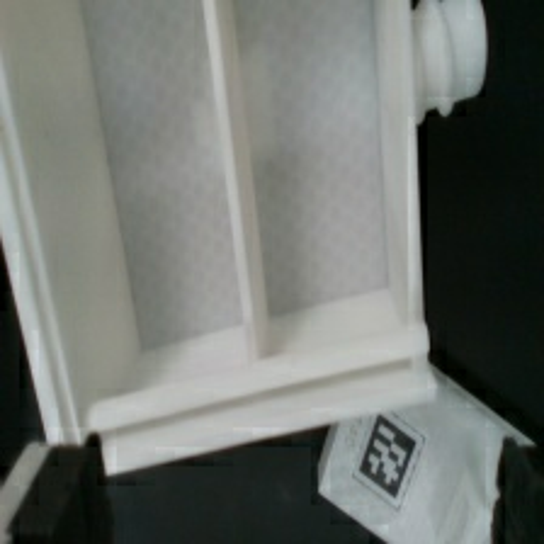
Euclidean pixel (462,312)–pixel (83,421) (m):
0.166
viewer distance to pixel (331,392) (m):
0.134
true distance pixel (372,100) to pixel (125,54) (m):
0.109
pixel (83,421) z distance from camera (m):
0.142
viewer distance to pixel (409,105) (m):
0.130
Euclidean pixel (331,392)–pixel (231,353) (m):
0.056
distance from camera to pixel (231,353) (m):
0.174
